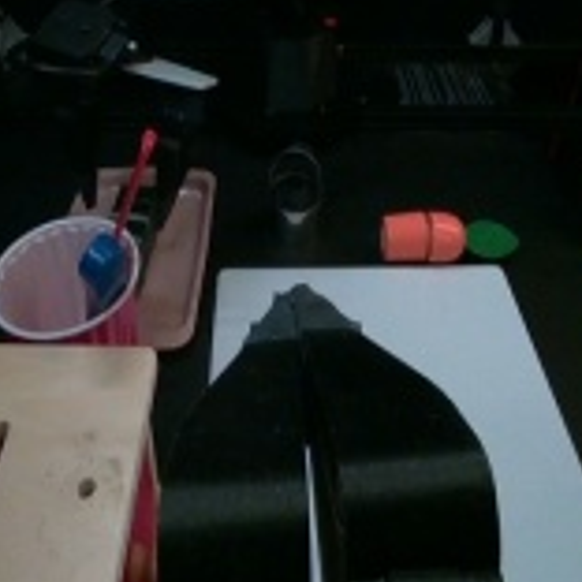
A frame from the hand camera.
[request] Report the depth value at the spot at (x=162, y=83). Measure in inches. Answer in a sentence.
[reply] The spot at (x=162, y=83) has a depth from the camera of 16.3 inches.
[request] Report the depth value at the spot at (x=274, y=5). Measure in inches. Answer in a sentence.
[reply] The spot at (x=274, y=5) has a depth from the camera of 25.7 inches.
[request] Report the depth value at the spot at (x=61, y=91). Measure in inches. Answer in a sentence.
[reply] The spot at (x=61, y=91) has a depth from the camera of 15.7 inches.
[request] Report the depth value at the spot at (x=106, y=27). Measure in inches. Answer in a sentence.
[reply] The spot at (x=106, y=27) has a depth from the camera of 16.0 inches.
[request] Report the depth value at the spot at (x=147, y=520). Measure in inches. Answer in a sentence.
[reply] The spot at (x=147, y=520) has a depth from the camera of 13.4 inches.
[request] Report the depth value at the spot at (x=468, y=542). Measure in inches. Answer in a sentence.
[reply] The spot at (x=468, y=542) has a depth from the camera of 2.7 inches.
